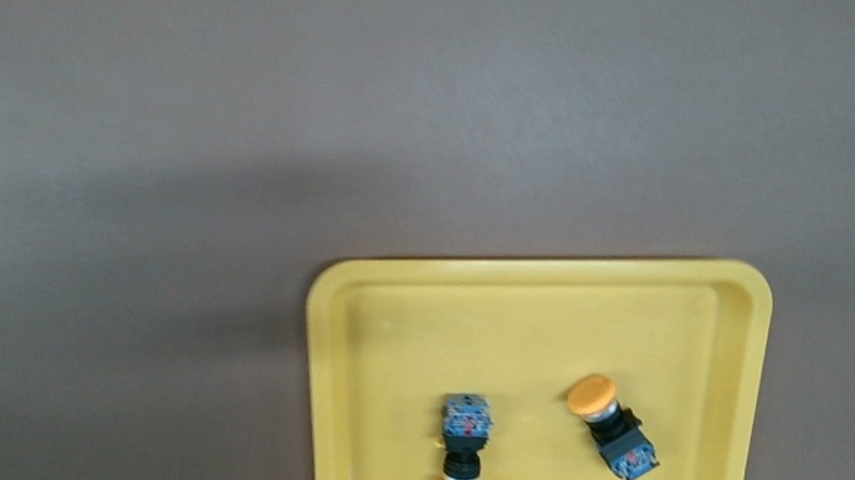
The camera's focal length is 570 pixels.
Question: Do you know how wide the yellow button near (x=590, y=396) is? Tell me briefly.
Answer: Probably around 1.4 inches.

Question: Estimate the distance from the camera to the yellow button near (x=590, y=396). Tell me briefly.
Answer: Approximately 16.6 inches.

Question: I'd like to know the distance between the yellow tray near (x=406, y=334) and the yellow button near (x=590, y=396). Tell me briefly.
Answer: About 5.7 inches, straight-line.

